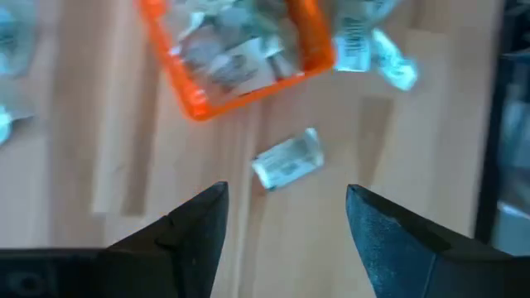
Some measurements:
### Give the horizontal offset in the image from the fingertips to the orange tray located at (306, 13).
1.9 centimeters to the right.

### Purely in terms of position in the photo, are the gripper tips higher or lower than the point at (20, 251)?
Higher.

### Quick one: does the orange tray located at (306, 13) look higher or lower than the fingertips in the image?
Higher.

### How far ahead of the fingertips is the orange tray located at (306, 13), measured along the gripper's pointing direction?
12.6 centimeters.

